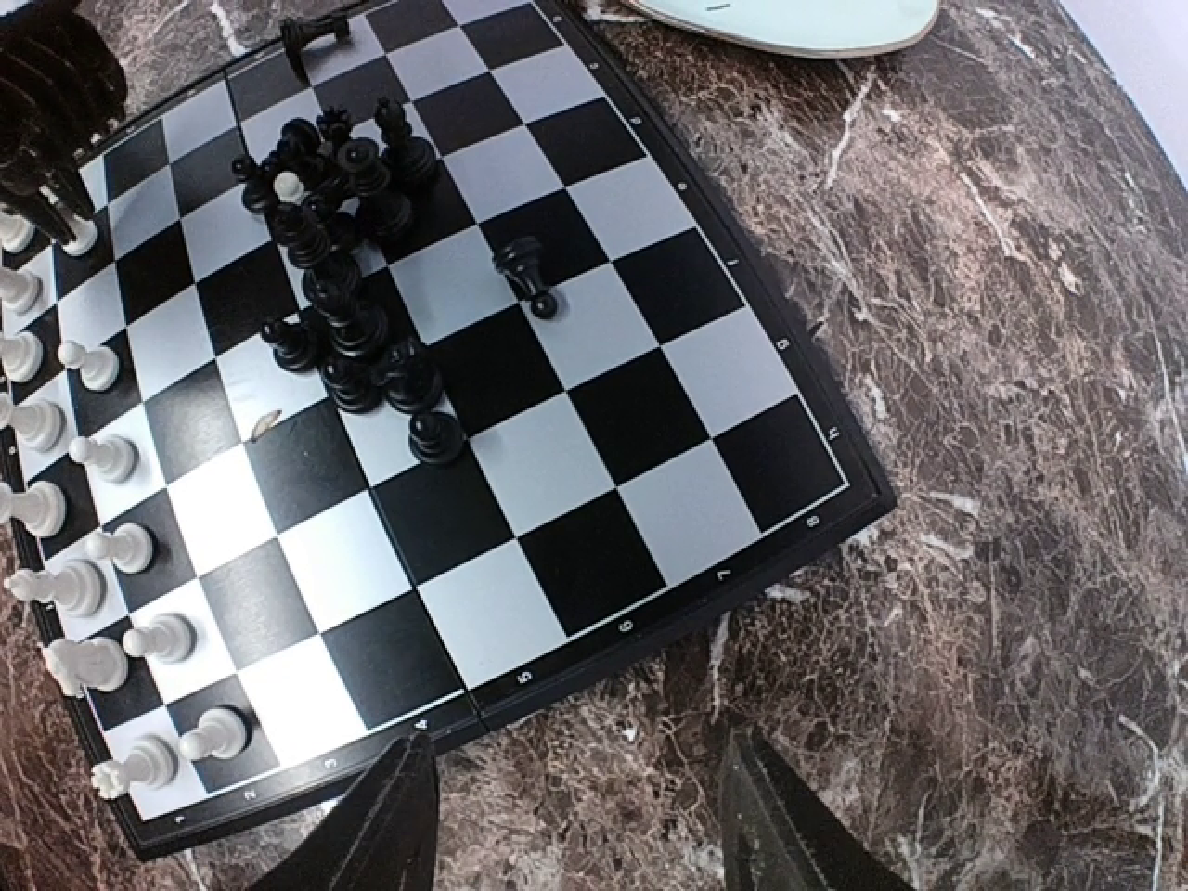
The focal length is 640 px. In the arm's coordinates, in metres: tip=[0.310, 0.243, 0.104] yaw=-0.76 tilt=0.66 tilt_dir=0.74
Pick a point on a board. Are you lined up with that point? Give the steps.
Board: pixel (665, 455)
Where the gripper would land if lowered straight down: (564, 691)
Offset right in the image ≈ 0.029 m
Offset up in the image ≈ 0.066 m
Image right, in the arm's axes = (cos(yaw), sin(yaw)) = (cos(-0.76), sin(-0.76)) = (0.725, -0.689)
Image up, in the arm's axes = (-sin(yaw), cos(yaw)) = (0.689, 0.725)
Move = offset right × image right + offset up × image up = 0.029 × (0.725, -0.689) + 0.066 × (0.689, 0.725) = (0.066, 0.028) m
Target = tip + move = (0.310, 0.243) + (0.066, 0.028) = (0.376, 0.271) m
Length of the move = √(0.066² + 0.028²) = 0.072 m
Lined up (within 0.02 m)? 0.072 ≥ 0.02, so no
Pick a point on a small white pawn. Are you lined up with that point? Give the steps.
Small white pawn: pixel (97, 366)
Where the gripper would land if lowered straight down: (564, 691)
Offset right in the image ≈ -0.159 m
Offset up in the image ≈ 0.095 m
Image right, in the arm's axes = (cos(yaw), sin(yaw)) = (cos(-0.76), sin(-0.76)) = (0.725, -0.689)
Image up, in the arm's axes = (-sin(yaw), cos(yaw)) = (0.689, 0.725)
Move = offset right × image right + offset up × image up = -0.159 × (0.725, -0.689) + 0.095 × (0.689, 0.725) = (-0.050, 0.178) m
Target = tip + move = (0.310, 0.243) + (-0.050, 0.178) = (0.260, 0.421) m
Length of the move = √((-0.050)² + 0.178²) = 0.185 m
Lined up (within 0.02 m)? 0.185 ≥ 0.02, so no
